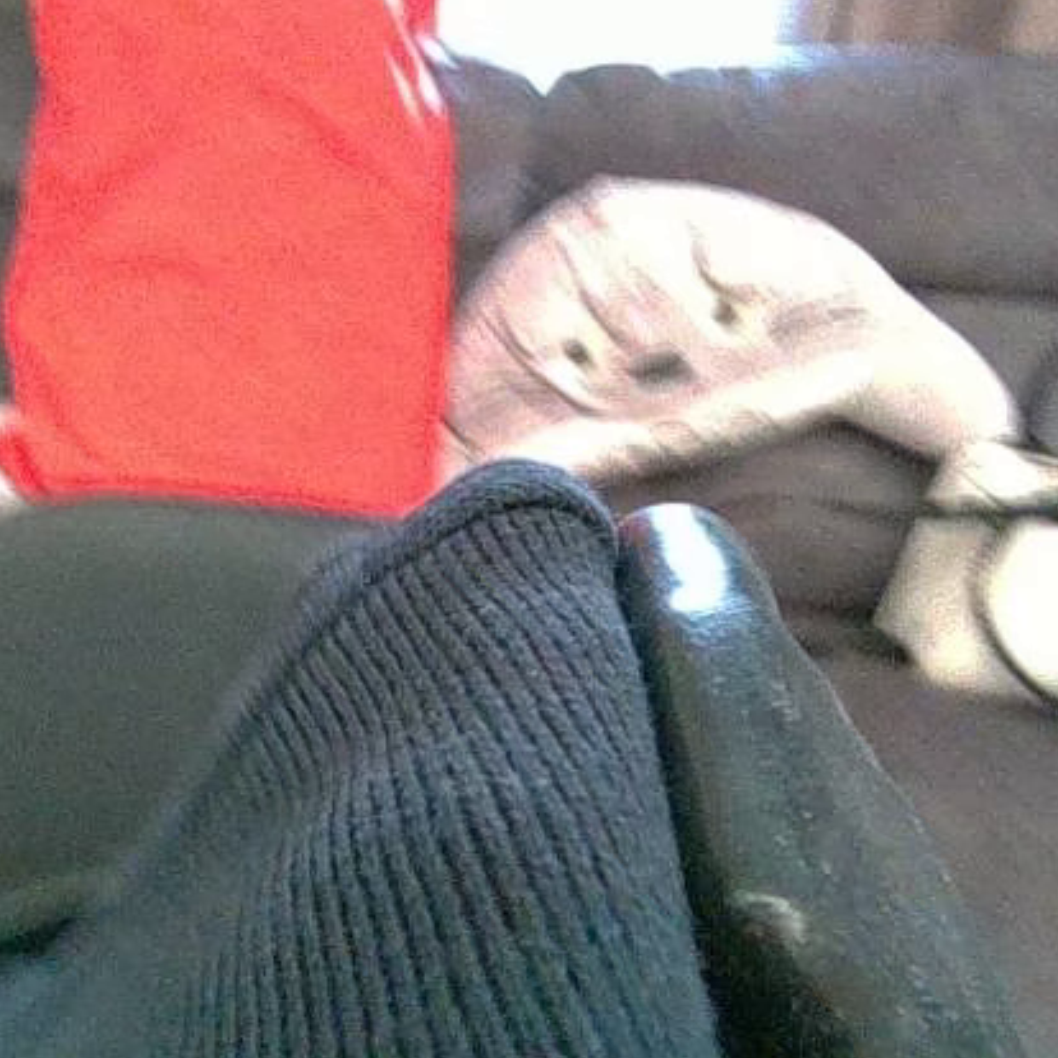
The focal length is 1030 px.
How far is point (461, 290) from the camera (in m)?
0.985
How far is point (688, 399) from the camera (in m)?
0.849
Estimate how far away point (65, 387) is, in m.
0.810
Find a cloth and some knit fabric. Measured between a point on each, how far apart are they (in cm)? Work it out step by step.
Cloth: pixel (233, 251), depth ≈ 87.4 cm
Knit fabric: pixel (410, 908), depth ≈ 5.9 cm
Difference across the image ≈ 28.4 cm
Depth difference = 87.4 - 5.9 = 81.5 cm
Straight-line distance = sqrt(difference across the image^2 + depth difference^2) = sqrt(28.4^2 + 81.5^2) = 86.3 cm
